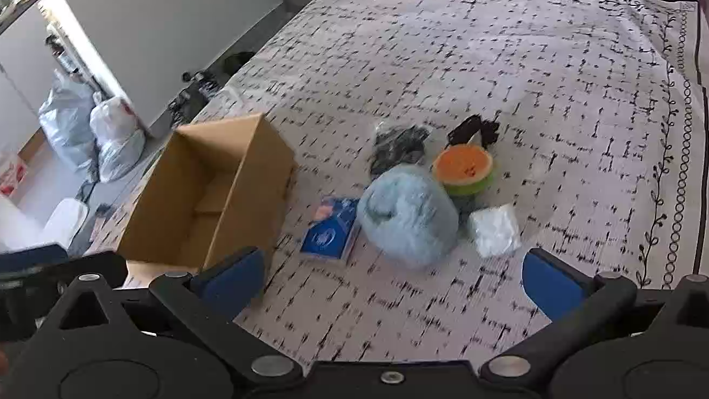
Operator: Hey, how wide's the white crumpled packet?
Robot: Edge to edge, the white crumpled packet spans 4.6 cm.
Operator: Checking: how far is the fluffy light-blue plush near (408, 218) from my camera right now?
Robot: The z-distance from the camera to the fluffy light-blue plush near (408, 218) is 32.6 cm.
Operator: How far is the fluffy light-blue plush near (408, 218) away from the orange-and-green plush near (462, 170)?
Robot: Between the fluffy light-blue plush near (408, 218) and the orange-and-green plush near (462, 170), the distance is 8.3 cm.
